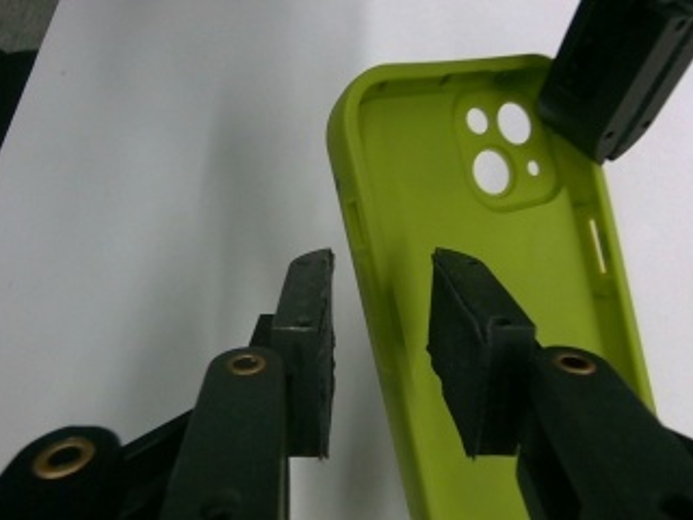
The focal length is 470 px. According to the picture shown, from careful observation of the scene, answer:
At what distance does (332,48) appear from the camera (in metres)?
0.232

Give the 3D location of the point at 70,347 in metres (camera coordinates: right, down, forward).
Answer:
(-0.087, 0.028, 0.147)

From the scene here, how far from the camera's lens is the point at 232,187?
187 mm

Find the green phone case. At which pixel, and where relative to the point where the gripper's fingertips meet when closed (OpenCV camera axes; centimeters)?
(449, 204), offset (2.0, -2.1, 1.4)

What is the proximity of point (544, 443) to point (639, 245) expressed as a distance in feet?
0.878

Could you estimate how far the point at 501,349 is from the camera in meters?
0.072

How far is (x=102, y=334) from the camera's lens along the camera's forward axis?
152 mm

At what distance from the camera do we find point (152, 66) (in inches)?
7.41

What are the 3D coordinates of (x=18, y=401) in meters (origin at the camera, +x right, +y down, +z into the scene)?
(-0.097, 0.042, 0.137)

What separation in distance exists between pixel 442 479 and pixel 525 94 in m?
0.108

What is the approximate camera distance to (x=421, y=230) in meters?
0.123

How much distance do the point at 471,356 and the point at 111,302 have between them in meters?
0.126

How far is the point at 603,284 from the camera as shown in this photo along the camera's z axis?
138mm

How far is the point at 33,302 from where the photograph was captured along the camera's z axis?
5.75 inches

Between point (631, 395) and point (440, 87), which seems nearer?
point (631, 395)

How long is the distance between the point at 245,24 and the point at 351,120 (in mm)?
136

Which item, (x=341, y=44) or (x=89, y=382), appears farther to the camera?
(x=341, y=44)

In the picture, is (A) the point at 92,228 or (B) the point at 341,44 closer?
(A) the point at 92,228
